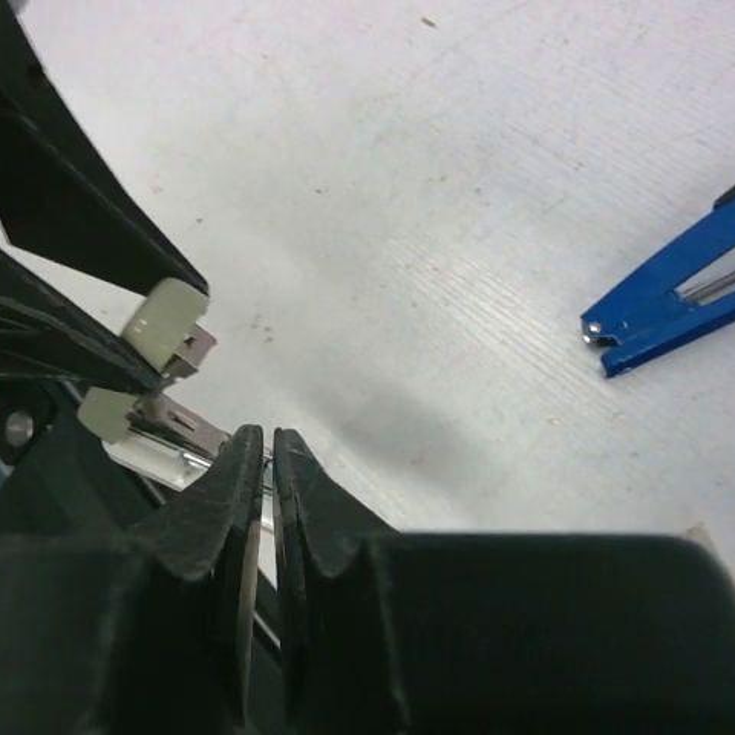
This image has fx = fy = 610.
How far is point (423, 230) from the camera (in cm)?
38.0
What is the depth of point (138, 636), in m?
0.038
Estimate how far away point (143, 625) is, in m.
0.039
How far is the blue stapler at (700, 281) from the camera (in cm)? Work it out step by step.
True span ≈ 4.7 cm
Opposite edges: (668, 243), (733, 321)
Apparent span = √((733 - 668)² + (321 - 243)²) = 102 px
Depth = focal length · true span / apparent span = 610 · 4.7 / 102 = 28.1 cm
